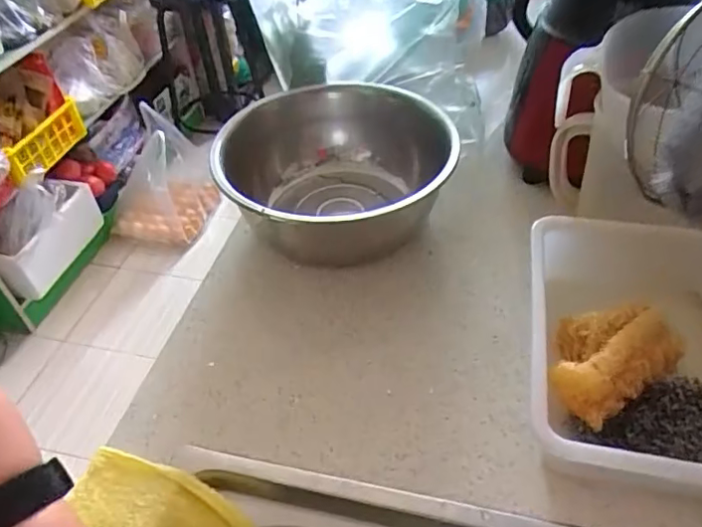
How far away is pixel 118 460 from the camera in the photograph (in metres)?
0.475

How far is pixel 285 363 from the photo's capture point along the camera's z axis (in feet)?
1.784

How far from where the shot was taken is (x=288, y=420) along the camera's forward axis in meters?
0.500

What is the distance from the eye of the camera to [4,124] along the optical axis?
4.604ft

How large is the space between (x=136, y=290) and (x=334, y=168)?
1238 mm

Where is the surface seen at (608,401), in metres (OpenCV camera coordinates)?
(0.201, 0.108, 0.440)

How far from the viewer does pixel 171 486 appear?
1.479ft

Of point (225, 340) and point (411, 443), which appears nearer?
point (411, 443)

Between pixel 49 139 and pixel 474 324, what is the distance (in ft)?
4.426

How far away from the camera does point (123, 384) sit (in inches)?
60.35

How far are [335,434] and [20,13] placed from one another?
142.7 centimetres

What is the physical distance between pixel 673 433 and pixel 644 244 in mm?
195

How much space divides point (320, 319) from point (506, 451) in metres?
0.218

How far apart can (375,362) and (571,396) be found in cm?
17.6

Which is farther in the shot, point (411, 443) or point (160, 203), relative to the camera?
point (160, 203)

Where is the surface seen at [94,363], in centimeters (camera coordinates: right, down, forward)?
(-69.1, 27.0, 151.5)

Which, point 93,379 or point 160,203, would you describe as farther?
point 160,203

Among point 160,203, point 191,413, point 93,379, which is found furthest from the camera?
point 160,203

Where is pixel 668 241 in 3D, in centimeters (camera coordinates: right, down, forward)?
(30.8, -2.2, 54.5)

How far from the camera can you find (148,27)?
175.8 cm

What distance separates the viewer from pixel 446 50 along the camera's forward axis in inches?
29.38

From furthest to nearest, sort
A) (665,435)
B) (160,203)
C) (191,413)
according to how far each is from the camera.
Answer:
(160,203), (191,413), (665,435)

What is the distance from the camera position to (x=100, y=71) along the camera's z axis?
1.690 m
